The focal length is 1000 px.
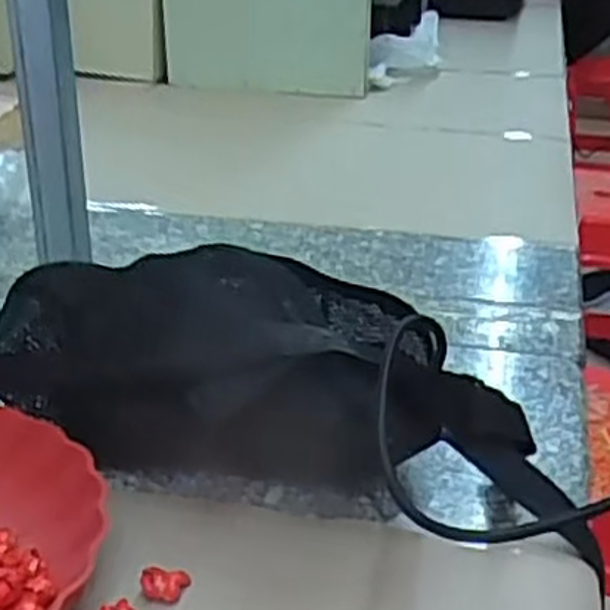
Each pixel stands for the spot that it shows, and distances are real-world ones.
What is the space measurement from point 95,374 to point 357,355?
0.468ft

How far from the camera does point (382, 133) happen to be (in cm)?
134.3

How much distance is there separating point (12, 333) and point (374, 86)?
44.03 inches

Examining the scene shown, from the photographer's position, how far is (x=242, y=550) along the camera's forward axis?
506 mm

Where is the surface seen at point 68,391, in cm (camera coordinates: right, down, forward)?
(-12.7, 4.7, 53.4)

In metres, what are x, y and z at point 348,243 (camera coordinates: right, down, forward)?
(0.040, -0.055, 0.927)

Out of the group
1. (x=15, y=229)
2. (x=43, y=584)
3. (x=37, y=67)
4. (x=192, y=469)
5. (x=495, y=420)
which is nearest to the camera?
(x=43, y=584)

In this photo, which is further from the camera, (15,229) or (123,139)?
(123,139)

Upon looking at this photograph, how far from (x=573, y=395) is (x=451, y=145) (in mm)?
736

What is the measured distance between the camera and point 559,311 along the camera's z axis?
0.80 meters

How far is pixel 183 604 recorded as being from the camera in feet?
1.52

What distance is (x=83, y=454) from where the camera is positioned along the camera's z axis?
1.618ft

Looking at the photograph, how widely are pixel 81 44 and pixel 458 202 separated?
2.393 ft

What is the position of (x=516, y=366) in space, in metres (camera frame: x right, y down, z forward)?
(0.148, 0.043, 0.696)

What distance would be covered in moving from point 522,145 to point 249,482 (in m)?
0.86

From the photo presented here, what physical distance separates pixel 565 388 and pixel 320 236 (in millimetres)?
339

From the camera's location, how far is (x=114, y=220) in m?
1.00

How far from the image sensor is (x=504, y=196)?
1.45 m

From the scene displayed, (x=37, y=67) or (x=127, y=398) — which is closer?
(x=127, y=398)

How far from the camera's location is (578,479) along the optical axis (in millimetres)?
561

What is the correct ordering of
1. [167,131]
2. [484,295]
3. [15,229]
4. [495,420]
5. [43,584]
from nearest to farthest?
[43,584] → [495,420] → [484,295] → [15,229] → [167,131]

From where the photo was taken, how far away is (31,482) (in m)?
0.52

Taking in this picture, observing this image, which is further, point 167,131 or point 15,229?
point 167,131
